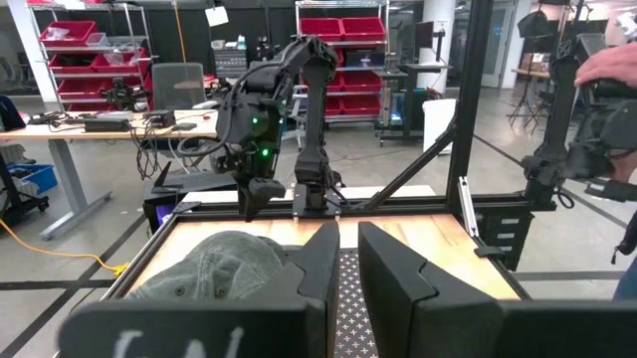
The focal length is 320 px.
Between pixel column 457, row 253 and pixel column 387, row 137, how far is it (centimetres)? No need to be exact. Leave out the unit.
326
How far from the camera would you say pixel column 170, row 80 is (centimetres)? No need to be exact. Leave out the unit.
286
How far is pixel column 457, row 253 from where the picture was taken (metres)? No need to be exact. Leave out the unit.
0.70
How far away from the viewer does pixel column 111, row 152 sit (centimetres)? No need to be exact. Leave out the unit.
403
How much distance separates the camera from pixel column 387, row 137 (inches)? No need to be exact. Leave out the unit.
152
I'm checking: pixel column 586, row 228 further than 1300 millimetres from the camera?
yes
